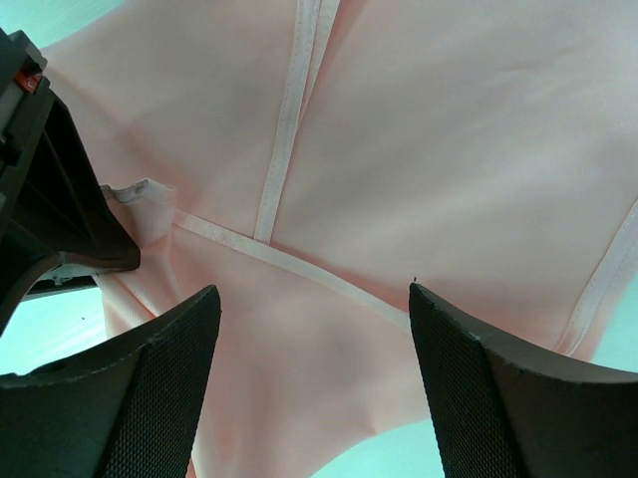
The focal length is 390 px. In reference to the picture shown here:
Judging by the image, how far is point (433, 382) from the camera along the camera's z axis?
0.398ft

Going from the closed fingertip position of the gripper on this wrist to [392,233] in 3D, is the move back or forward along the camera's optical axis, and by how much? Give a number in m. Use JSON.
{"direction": "forward", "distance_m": 0.035}

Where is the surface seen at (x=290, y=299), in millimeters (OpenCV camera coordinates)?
(-14, 31, 202)

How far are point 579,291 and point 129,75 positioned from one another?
234 mm

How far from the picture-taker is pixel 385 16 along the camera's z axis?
159 millimetres

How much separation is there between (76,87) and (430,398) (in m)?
0.210

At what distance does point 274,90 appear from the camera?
176mm

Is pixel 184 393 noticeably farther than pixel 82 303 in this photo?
No

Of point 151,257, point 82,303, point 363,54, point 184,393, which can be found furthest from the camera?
point 82,303

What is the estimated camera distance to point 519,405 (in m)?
0.069

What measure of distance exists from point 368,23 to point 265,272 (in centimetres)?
12.3

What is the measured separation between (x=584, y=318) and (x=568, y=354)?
0.064 feet

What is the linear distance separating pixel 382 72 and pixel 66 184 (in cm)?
12.9

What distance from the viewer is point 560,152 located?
0.535ft

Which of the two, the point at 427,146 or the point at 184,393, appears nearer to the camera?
the point at 184,393

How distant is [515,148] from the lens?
0.542 feet

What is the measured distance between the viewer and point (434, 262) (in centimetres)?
18.4

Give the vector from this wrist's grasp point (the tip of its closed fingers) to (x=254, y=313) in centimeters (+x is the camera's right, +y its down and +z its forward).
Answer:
(-3.1, 1.8, 5.8)

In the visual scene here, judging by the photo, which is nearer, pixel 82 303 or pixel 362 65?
pixel 362 65

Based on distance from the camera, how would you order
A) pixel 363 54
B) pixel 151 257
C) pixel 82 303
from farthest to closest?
1. pixel 82 303
2. pixel 151 257
3. pixel 363 54

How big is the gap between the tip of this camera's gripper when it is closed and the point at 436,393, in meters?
0.056

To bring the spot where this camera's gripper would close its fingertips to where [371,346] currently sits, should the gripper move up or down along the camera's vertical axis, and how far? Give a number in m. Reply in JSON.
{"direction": "down", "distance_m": 0.034}

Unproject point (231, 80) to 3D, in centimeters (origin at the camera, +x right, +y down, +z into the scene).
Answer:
(-3.9, -7.3, 17.8)

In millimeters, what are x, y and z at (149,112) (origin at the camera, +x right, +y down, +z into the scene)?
(-81, -62, 187)

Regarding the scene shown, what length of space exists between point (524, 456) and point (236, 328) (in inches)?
6.47

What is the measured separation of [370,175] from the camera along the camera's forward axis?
17.9 centimetres

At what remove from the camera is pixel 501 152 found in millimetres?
167
